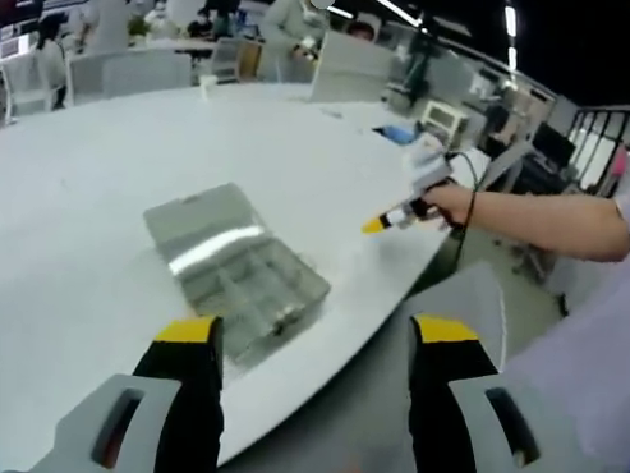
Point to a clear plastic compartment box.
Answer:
(252, 289)

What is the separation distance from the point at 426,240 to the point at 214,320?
0.559 meters

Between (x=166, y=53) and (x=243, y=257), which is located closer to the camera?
(x=243, y=257)

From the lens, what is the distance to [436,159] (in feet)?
1.262

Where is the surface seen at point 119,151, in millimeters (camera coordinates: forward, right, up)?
(536, -498, 199)

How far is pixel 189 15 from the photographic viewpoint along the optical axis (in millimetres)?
3384

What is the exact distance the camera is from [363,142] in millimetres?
947

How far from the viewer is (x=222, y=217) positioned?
39.7 centimetres

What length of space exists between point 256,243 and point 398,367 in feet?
0.892

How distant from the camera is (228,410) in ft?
0.816

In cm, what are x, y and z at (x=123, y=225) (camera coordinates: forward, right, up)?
(38.8, -33.2, 0.8)

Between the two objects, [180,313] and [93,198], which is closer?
[180,313]

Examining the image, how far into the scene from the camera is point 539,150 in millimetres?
2463

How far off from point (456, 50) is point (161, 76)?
563.1 centimetres

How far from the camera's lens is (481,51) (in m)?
3.779

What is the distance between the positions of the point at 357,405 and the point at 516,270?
2409 mm

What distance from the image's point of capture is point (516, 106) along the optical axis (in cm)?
363.3

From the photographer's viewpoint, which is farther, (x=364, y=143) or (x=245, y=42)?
(x=245, y=42)
